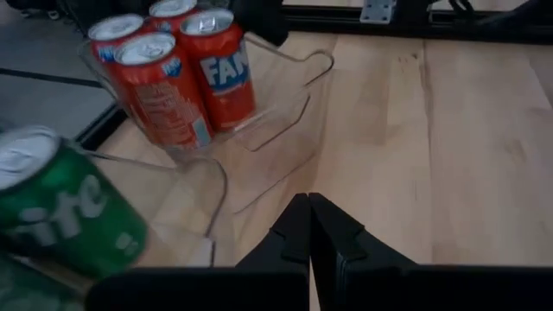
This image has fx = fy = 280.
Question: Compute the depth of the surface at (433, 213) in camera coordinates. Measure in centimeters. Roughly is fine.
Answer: Approx. 26 cm

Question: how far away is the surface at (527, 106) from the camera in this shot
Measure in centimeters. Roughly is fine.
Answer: Approx. 34 cm

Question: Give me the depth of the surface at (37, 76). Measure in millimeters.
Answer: Approx. 2338 mm

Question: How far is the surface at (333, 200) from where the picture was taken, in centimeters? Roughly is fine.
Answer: Approx. 27 cm

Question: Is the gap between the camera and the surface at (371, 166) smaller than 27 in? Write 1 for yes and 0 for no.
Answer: 1

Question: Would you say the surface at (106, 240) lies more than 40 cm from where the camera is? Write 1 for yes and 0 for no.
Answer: 0

